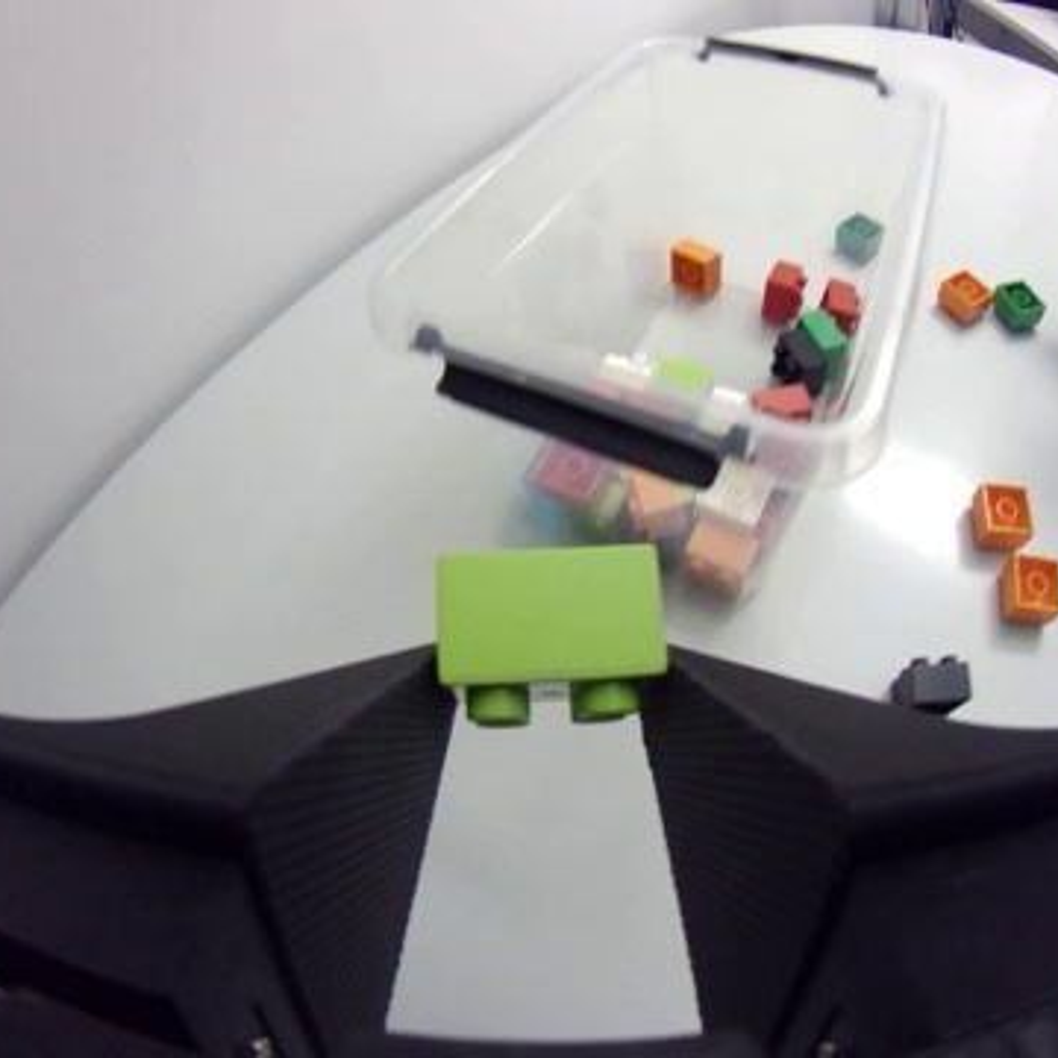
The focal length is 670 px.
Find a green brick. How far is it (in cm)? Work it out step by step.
Pixel: (551, 615)
Endpoints: (439, 620), (659, 610)
Size in the image = √((659 - 439)² + (620 - 610)²) = 220 px
Actual size ≈ 3.4 cm
Depth = focal length × actual size / size in the image = 670 × 3.4 / 220 = 10.4 cm
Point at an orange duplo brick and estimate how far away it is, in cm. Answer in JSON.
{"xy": [1000, 504], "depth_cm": 31.1}
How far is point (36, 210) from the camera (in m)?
0.328
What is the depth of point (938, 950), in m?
0.032
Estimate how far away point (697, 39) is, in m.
0.330
